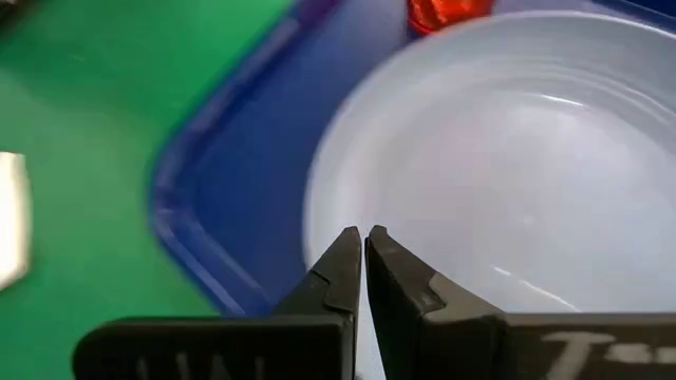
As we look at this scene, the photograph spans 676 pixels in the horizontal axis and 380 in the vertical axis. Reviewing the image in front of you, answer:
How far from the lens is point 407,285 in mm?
69

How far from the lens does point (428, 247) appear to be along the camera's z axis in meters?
0.21

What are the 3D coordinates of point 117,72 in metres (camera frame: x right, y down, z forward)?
(-0.208, -0.109, 0.324)

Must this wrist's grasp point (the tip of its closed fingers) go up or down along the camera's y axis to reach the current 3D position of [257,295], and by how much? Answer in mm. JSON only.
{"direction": "down", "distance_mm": 52}

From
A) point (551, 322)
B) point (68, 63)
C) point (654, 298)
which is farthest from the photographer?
point (68, 63)

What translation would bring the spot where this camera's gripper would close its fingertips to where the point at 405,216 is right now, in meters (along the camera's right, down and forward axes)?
(0.034, 0.001, 0.115)

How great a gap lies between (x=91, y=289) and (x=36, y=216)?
0.306ft

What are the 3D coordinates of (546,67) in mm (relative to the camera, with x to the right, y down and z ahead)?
(144, -82, 233)

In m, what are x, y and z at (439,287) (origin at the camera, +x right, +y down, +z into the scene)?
(0.021, 0.020, 0.068)

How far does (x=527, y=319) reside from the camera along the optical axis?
0.124ft

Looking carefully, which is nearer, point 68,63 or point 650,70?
point 650,70

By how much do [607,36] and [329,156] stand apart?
196 millimetres

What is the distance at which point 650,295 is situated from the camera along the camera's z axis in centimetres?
18.2

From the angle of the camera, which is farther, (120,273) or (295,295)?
(120,273)

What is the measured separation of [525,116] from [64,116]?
0.39 metres

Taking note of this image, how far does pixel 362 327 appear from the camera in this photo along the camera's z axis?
0.670 feet

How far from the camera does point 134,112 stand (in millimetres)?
303

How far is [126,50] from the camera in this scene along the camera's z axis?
0.33 metres

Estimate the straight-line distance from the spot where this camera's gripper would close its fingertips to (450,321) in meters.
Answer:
0.06

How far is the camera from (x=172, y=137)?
0.847 ft

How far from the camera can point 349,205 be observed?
23.4 cm

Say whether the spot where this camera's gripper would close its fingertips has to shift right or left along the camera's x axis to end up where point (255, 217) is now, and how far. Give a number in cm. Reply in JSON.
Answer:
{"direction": "left", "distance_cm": 6.8}

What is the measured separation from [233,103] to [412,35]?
0.493 ft

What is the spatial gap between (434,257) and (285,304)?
16.5cm

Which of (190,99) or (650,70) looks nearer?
(650,70)

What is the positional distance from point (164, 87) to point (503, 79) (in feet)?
0.92

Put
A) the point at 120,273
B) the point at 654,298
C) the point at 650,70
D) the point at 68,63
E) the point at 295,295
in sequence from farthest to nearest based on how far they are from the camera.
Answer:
the point at 68,63 → the point at 120,273 → the point at 650,70 → the point at 654,298 → the point at 295,295
